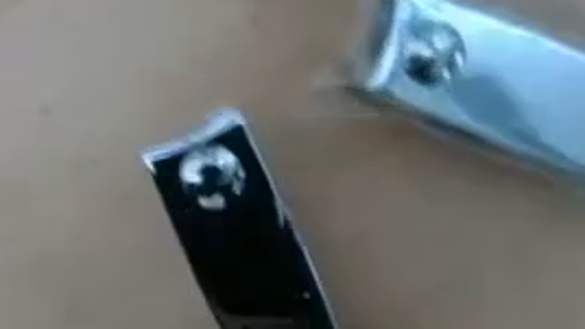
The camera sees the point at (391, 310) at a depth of 10.0 centimeters.
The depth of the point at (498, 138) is 9.6 centimeters.
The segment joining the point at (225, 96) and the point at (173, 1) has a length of 1.5 centimeters.
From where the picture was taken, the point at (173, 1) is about 9.8 centimeters away.
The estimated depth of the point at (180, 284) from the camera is 10.0 centimeters.
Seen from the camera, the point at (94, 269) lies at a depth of 9.9 centimeters.
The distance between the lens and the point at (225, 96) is 9.9 centimeters.
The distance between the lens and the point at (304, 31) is 9.8 centimeters.
